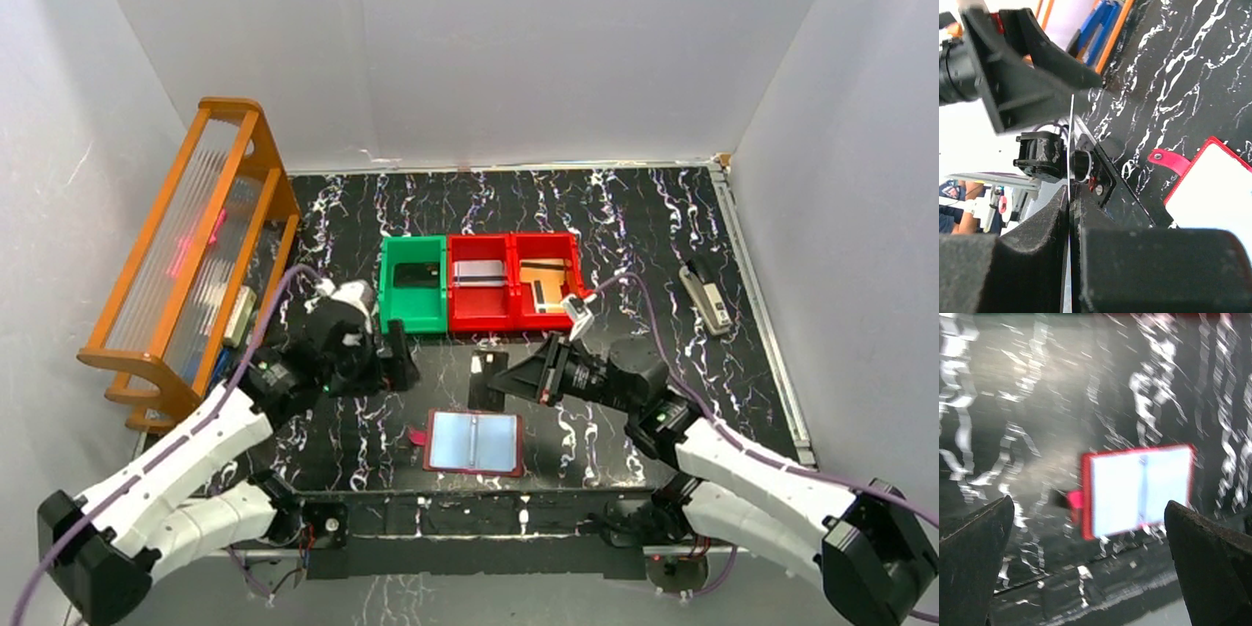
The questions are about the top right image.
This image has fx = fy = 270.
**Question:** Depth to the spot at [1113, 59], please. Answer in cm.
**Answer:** Somewhere near 56.0 cm.

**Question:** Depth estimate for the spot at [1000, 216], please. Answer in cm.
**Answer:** The depth is 136.9 cm.

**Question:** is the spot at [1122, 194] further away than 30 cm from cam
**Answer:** yes

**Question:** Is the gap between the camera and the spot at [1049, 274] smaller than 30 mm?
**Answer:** no

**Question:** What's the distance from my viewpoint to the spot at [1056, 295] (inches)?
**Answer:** I'd say 3.4 in.

